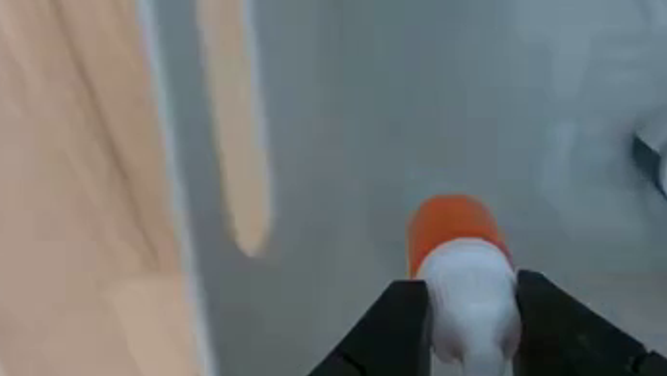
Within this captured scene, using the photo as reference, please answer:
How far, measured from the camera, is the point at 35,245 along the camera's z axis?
7.78 inches

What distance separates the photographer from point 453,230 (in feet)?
0.374

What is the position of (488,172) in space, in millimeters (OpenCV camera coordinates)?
(41, -4, 162)

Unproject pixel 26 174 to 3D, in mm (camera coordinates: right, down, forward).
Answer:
(-88, -4, 191)

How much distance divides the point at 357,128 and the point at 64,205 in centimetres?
9.1

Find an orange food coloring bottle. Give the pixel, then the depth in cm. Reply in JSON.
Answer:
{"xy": [453, 268], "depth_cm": 10.1}

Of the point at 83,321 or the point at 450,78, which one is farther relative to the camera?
the point at 83,321

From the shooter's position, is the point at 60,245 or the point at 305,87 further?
the point at 60,245

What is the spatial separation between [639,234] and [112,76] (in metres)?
0.148

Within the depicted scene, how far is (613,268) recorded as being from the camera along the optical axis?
16.2 cm

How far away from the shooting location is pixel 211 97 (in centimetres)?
17.3

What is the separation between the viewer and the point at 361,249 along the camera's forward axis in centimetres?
17.5

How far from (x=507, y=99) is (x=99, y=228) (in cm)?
12.3

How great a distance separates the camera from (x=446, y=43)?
0.155 meters

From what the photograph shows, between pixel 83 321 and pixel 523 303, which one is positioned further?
pixel 83 321

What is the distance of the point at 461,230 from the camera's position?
114mm

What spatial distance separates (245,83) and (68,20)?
0.165ft

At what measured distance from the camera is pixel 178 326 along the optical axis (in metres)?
0.196
